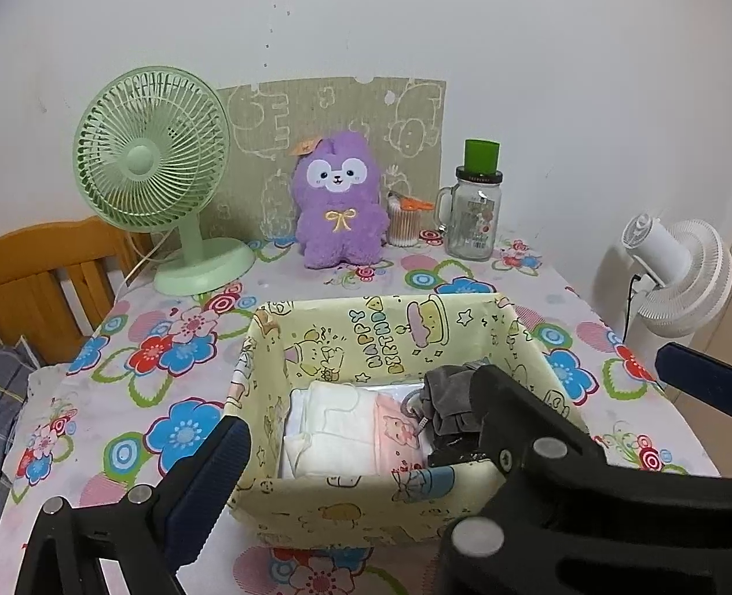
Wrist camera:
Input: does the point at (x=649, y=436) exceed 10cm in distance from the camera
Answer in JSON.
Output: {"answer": true}
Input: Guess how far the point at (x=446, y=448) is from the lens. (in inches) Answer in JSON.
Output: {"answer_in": 8.4}
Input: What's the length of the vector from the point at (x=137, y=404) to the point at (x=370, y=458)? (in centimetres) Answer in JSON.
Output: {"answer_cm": 24.9}
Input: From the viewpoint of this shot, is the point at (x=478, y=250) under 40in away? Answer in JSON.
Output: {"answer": true}
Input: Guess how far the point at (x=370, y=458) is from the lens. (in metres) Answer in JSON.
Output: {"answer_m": 0.220}
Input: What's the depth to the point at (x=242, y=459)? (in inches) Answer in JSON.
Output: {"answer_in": 4.0}
